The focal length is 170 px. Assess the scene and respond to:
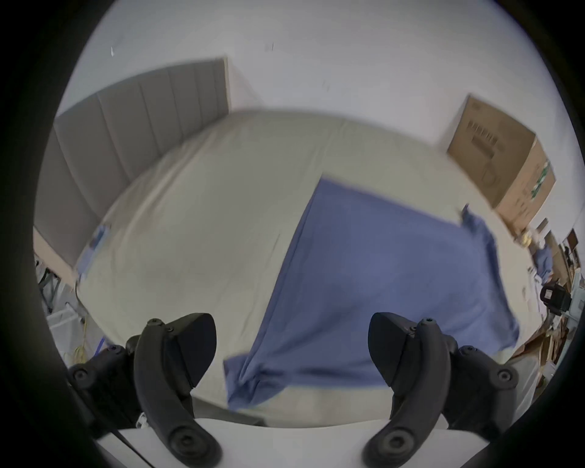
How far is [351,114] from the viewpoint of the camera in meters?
0.841

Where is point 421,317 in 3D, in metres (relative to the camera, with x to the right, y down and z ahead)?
(0.214, 0.139, 0.214)

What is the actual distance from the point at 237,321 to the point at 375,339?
0.610 feet

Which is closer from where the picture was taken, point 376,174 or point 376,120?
point 376,174

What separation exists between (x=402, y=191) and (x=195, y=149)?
0.682 m

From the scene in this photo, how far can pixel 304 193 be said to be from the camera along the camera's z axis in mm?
370

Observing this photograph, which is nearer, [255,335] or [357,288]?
[255,335]

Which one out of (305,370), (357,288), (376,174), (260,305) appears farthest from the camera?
(376,174)

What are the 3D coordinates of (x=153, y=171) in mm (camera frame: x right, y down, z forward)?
(-466, -212, 427)

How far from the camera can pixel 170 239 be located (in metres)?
0.280

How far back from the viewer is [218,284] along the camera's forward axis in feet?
0.784

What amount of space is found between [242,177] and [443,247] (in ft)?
1.693

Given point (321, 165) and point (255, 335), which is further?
point (321, 165)

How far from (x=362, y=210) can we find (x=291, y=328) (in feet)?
0.895

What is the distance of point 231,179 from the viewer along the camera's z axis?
38.9 cm

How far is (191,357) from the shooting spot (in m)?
0.060

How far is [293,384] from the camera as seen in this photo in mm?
164

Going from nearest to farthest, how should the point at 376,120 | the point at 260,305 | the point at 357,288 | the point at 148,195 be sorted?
the point at 260,305
the point at 357,288
the point at 148,195
the point at 376,120

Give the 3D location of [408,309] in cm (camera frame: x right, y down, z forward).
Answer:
(19.0, 12.3, 22.5)

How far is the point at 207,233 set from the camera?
0.293 metres

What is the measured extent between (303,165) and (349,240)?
0.817 feet

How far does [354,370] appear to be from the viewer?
175 millimetres

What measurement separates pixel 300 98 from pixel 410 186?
2.702 ft
